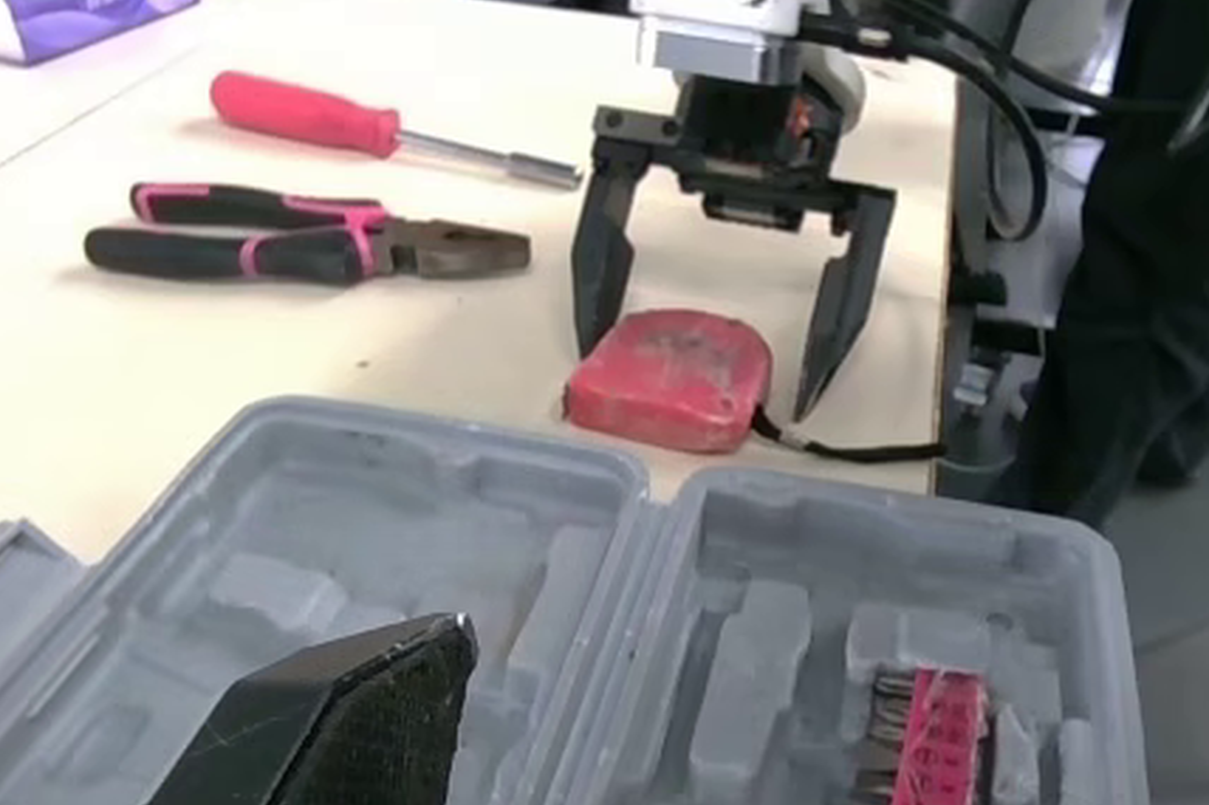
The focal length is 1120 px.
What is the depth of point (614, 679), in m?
0.257
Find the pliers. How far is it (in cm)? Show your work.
Pixel: (320, 241)
Opposite edges: (94, 230), (526, 239)
Size in pixels = sqrt((526 - 94)^2 + (239 - 230)^2) = 432 px
Physical size ≈ 15.1 cm
Distance from the camera = focal length * physical size / size in pixels = 1120 * 15.1 / 432 = 39.1 cm
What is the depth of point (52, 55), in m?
0.534
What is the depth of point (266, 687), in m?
0.074
